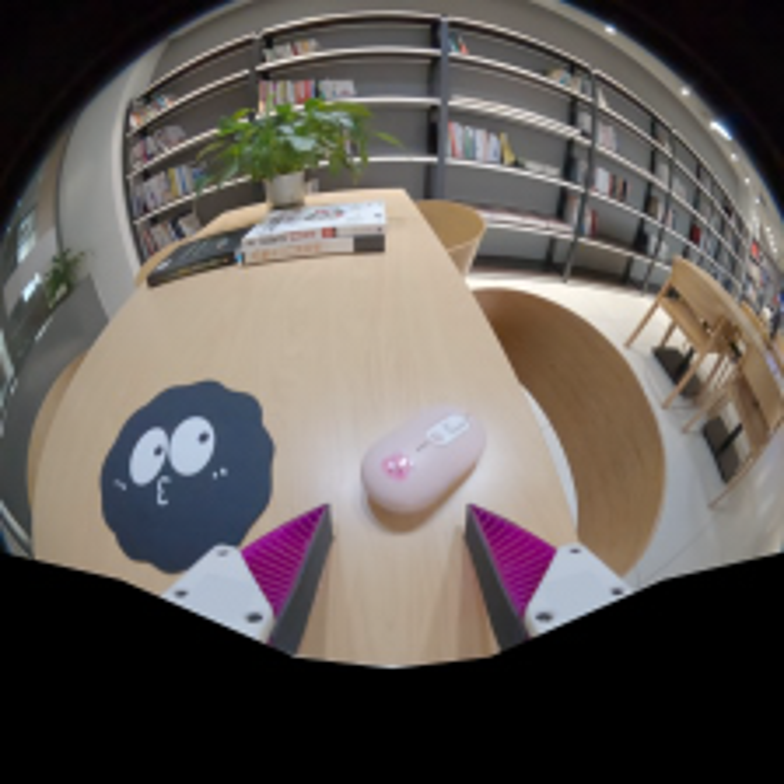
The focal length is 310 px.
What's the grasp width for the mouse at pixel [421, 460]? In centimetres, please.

Approximately 5 centimetres.

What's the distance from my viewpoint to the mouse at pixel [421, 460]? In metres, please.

Approximately 0.19 metres.

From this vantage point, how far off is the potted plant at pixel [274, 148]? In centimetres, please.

Approximately 44 centimetres.

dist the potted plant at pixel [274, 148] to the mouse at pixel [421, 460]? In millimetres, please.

Approximately 658 millimetres.

